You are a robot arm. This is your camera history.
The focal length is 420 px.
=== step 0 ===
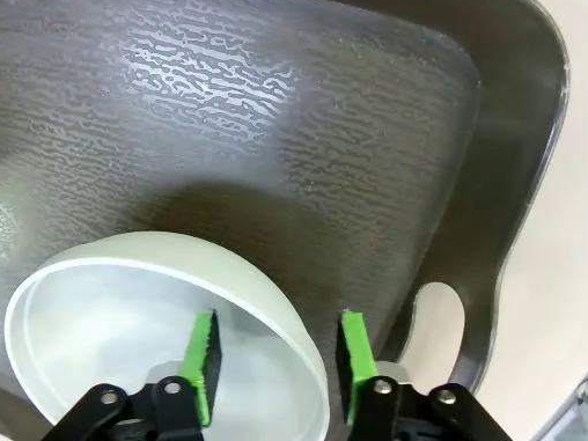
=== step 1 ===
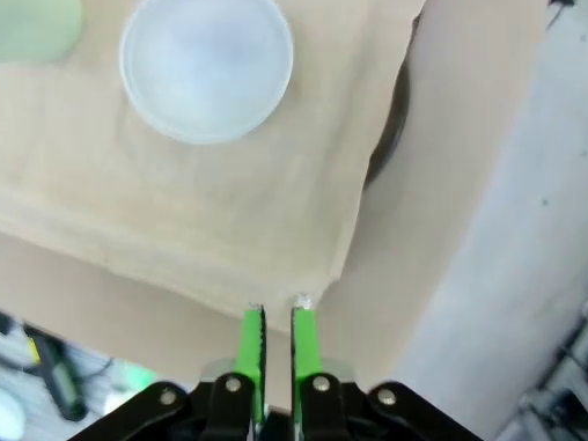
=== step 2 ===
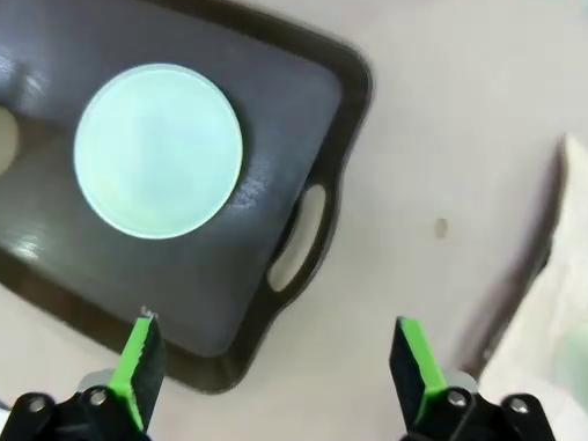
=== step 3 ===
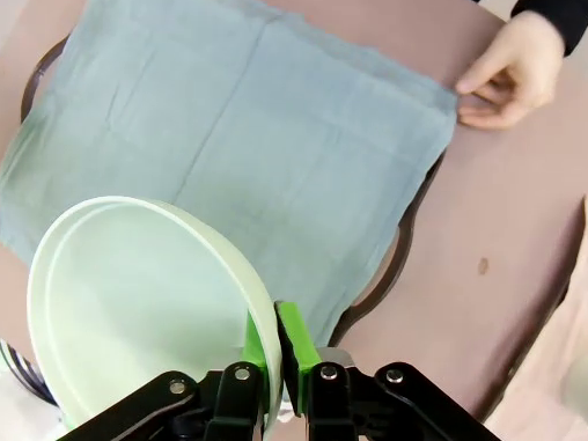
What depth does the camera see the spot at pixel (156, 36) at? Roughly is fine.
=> 390 millimeters
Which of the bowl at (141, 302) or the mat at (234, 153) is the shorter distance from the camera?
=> The bowl
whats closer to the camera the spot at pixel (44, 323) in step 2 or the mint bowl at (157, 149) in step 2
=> The mint bowl at (157, 149) in step 2
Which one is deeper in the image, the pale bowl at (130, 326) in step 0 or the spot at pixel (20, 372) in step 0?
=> The pale bowl at (130, 326) in step 0
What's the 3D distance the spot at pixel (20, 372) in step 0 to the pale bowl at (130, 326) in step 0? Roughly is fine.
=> 50 millimeters
